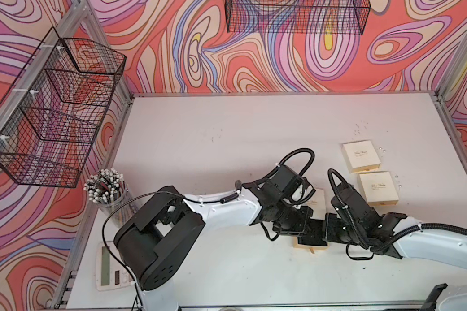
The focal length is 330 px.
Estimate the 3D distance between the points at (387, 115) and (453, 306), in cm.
68.5
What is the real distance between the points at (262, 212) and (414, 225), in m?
0.28
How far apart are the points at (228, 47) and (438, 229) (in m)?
0.82
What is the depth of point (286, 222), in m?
0.76
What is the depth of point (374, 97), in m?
1.25
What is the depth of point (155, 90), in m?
1.24
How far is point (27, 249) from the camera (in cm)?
75.2
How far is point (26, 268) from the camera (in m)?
0.75
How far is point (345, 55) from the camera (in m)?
1.15
